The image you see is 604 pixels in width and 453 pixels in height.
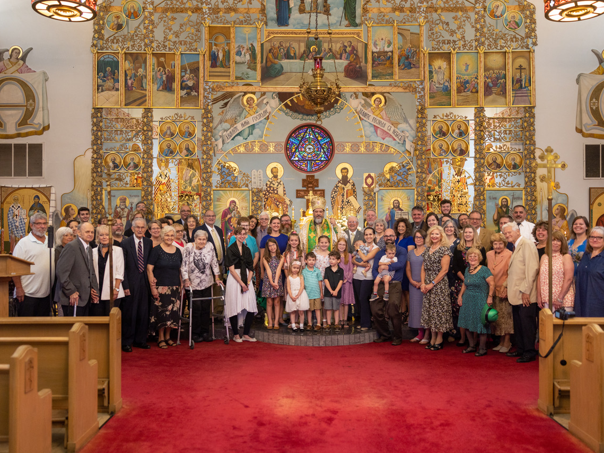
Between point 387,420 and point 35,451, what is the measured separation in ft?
9.05

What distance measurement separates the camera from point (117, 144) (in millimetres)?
12291

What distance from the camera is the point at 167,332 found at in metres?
7.82

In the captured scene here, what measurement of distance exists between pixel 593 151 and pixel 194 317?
32.6ft

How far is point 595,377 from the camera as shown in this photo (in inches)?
157

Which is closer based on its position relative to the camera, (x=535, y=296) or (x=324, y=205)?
(x=535, y=296)

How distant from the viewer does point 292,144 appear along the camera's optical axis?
12.7m

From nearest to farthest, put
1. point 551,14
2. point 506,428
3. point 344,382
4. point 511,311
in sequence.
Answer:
point 506,428 → point 344,382 → point 511,311 → point 551,14

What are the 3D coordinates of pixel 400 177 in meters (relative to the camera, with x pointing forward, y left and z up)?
(12.35, -2.27, 1.12)

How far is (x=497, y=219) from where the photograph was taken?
40.0 ft

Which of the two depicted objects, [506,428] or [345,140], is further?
[345,140]

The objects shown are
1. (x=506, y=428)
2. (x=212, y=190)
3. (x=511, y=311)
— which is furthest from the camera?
(x=212, y=190)

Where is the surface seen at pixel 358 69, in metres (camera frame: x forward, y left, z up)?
(12.39, -1.32, 3.64)

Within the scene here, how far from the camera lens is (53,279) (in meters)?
6.95

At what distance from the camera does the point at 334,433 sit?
14.3 feet

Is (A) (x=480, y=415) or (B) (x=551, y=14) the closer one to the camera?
(A) (x=480, y=415)

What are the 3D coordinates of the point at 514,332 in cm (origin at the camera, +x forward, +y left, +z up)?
(708, -282, -141)

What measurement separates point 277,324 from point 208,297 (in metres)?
1.20

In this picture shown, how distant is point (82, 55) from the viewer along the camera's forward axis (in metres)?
12.4

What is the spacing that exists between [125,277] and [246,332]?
6.38 feet

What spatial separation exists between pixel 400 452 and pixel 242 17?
1086 centimetres

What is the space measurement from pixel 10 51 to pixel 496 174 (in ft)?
37.9

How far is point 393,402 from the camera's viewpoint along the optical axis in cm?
514
